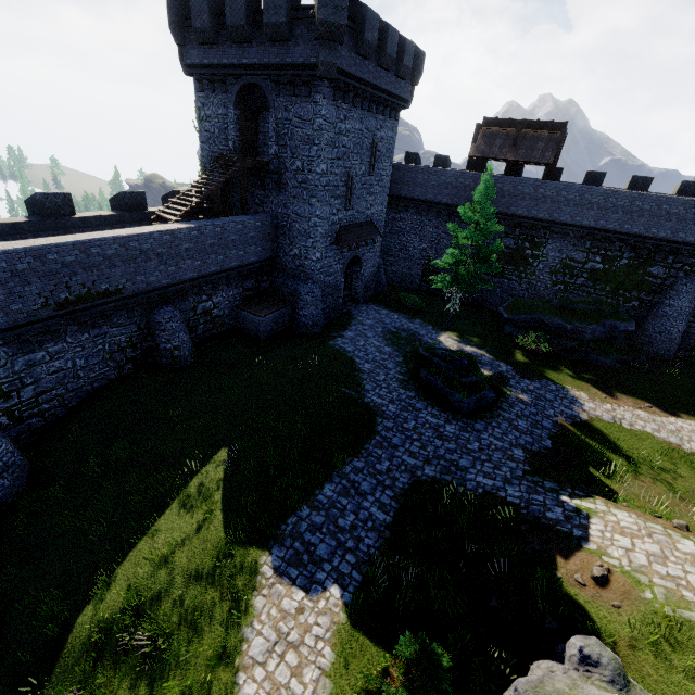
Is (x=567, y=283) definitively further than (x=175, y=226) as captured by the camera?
Yes

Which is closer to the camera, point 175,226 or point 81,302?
point 81,302

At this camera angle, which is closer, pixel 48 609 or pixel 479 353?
pixel 48 609

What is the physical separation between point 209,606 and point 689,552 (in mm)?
12407

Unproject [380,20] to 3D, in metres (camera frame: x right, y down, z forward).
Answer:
(1.80, -17.78, 18.88)

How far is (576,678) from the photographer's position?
678cm

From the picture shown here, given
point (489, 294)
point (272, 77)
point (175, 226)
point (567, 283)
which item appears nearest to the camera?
point (175, 226)

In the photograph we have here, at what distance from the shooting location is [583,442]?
16.0 metres

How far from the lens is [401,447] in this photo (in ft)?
47.2

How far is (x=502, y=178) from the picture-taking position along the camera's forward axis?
1050 inches

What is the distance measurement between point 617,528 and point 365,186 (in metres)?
22.6

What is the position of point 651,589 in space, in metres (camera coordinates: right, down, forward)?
(6.98, 5.55, 7.99)

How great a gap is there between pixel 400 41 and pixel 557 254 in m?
18.4

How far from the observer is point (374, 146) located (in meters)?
23.1

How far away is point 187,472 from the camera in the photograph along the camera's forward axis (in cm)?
1290

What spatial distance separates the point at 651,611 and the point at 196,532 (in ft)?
38.8

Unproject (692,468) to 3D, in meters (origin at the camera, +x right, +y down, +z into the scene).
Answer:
(15.01, 5.27, 15.12)

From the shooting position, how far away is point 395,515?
11.7 metres

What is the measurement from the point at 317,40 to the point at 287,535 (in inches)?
829

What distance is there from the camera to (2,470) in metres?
12.3

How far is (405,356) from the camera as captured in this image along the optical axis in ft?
70.7

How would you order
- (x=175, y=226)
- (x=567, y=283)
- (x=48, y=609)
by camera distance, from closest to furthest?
1. (x=48, y=609)
2. (x=175, y=226)
3. (x=567, y=283)

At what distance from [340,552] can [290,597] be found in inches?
72.0
